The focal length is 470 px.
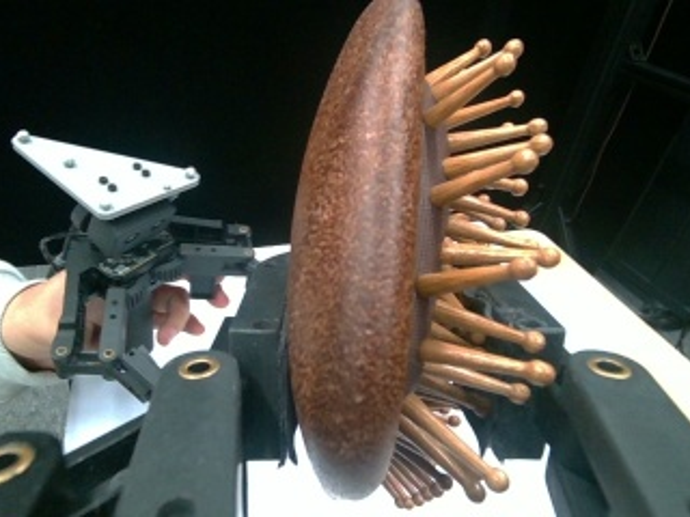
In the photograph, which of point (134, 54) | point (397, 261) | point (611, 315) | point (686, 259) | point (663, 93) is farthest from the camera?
point (686, 259)

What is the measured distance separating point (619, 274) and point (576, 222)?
285 mm

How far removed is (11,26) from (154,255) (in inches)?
32.25

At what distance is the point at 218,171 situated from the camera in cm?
107.7

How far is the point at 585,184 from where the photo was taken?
4.741ft

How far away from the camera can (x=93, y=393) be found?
383 millimetres

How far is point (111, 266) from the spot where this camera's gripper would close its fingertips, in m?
0.21

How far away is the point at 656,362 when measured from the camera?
1.593ft

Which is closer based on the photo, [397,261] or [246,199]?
[397,261]

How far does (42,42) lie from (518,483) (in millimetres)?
1002

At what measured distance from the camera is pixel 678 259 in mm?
1444

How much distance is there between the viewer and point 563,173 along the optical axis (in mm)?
1389

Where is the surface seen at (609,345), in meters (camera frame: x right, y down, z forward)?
(0.277, 0.092, 0.495)

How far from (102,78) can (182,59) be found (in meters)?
0.16

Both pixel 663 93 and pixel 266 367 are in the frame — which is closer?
pixel 266 367

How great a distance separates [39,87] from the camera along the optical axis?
2.868 feet

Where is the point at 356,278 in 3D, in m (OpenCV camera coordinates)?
(0.002, 0.003, 0.062)

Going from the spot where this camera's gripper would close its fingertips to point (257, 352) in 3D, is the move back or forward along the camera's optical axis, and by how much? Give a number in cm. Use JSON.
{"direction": "back", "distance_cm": 4.0}

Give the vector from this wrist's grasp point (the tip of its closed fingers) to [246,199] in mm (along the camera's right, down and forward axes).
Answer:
(-247, -152, 1035)

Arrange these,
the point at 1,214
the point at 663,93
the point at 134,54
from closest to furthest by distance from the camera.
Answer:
the point at 134,54
the point at 1,214
the point at 663,93

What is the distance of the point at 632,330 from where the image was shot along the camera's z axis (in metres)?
0.52

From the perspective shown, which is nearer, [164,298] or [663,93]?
[164,298]

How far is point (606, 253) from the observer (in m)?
1.38

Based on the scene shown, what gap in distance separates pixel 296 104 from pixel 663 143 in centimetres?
92.2

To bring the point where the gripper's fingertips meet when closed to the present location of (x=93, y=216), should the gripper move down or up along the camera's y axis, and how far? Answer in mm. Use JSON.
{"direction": "up", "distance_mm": 30}

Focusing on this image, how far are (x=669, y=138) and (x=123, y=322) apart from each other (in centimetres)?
134.6

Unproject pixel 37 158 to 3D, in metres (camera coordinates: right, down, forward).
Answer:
(-0.163, -0.053, 0.243)
